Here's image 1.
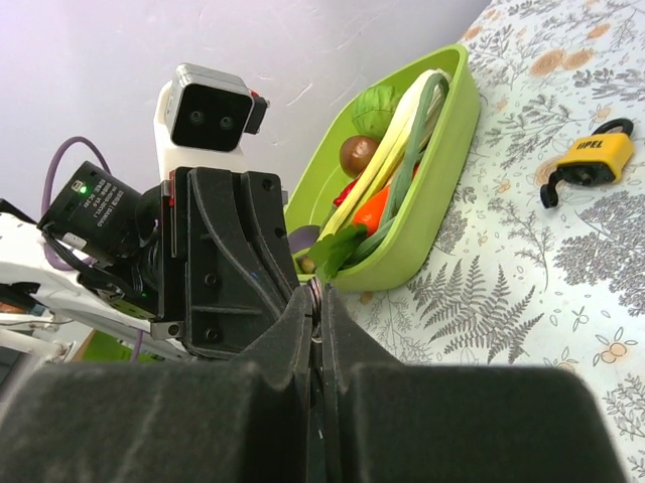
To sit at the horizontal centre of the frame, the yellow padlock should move left.
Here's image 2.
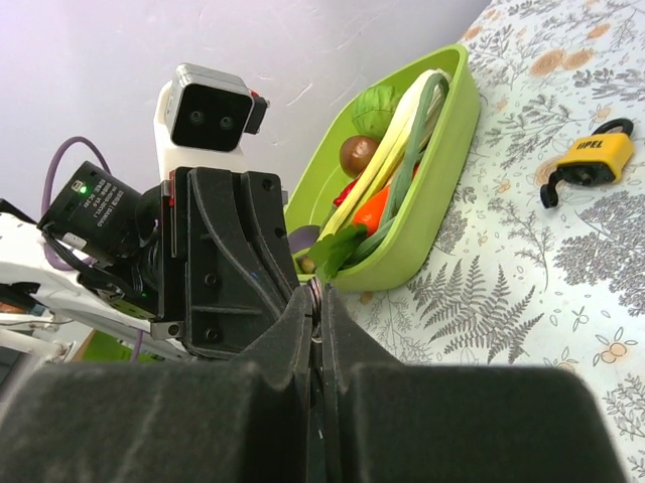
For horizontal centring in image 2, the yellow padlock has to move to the left.
